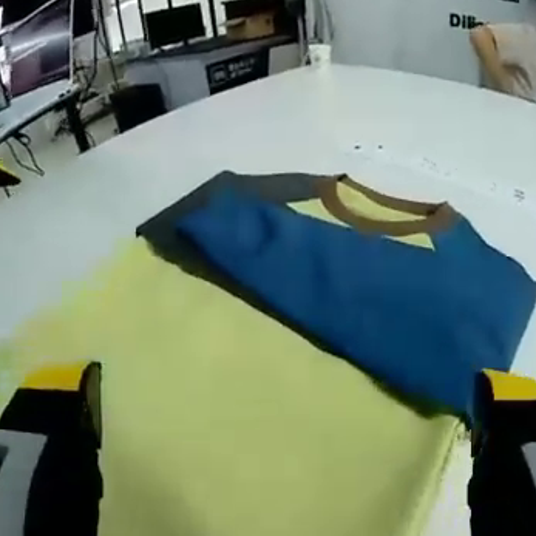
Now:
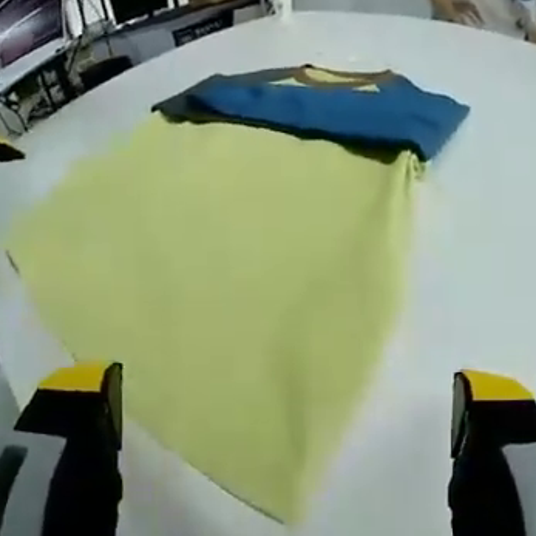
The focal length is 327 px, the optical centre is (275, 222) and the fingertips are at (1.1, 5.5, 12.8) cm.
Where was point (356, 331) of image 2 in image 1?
out of view
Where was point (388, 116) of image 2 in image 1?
[439, 314]
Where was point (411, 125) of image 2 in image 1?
[468, 339]
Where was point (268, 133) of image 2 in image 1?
[275, 325]
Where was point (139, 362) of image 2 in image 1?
out of view
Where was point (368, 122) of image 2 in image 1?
[411, 327]
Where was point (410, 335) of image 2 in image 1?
out of view
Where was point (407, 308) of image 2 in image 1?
out of view
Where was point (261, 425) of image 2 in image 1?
out of view
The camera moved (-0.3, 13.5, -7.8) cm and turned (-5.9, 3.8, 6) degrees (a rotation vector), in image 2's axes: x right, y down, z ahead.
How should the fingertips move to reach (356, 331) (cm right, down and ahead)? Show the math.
Same point in image 1: out of view, so can't triangulate
Depth by eye ≈ 14.8 cm
Right of the camera ≈ 3.9 cm
Down from the camera ≈ 5.3 cm
Offset = (right, down, depth) − fingertips = (3.9, 5.3, 14.8) − (1.1, 5.5, 12.8) = (2.8, -0.2, 2.0) cm
Between the fingers? no
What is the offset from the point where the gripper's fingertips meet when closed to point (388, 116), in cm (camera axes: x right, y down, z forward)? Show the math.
Same point in image 1: (439, 314)
Lens distortion: too large to triangulate
Depth by eye ≈ 28.6 cm
Right of the camera ≈ 10.7 cm
Down from the camera ≈ -10.0 cm
Offset = (right, down, depth) − fingertips = (10.7, -10.0, 28.6) − (1.1, 5.5, 12.8) = (9.6, -15.5, 15.8) cm
Between the fingers? no
